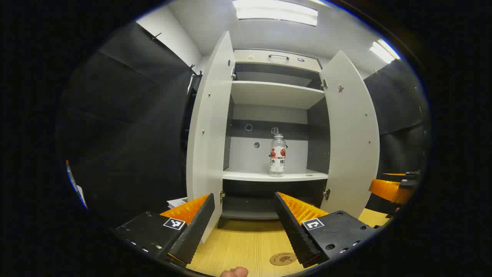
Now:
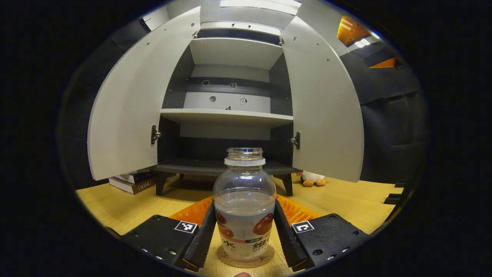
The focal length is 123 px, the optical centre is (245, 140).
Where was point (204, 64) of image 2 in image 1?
[243, 104]
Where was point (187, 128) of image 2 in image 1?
hidden
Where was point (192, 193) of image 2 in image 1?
[243, 226]
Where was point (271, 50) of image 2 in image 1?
[313, 94]
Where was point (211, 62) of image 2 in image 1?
[251, 102]
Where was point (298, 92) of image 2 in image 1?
[335, 156]
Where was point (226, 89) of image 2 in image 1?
[268, 135]
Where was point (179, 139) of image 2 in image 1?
[227, 181]
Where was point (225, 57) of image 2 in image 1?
[265, 99]
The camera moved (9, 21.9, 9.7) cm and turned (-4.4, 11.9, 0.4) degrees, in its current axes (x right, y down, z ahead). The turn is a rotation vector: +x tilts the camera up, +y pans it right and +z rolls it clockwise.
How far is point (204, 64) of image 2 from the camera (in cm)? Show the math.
Match in image 1: (243, 104)
Lens distortion: too large to triangulate
Depth by eye ≈ 57.6 cm
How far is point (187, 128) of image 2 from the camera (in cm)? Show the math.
Match in image 1: hidden, so can't triangulate
Depth by eye ≈ 55.5 cm
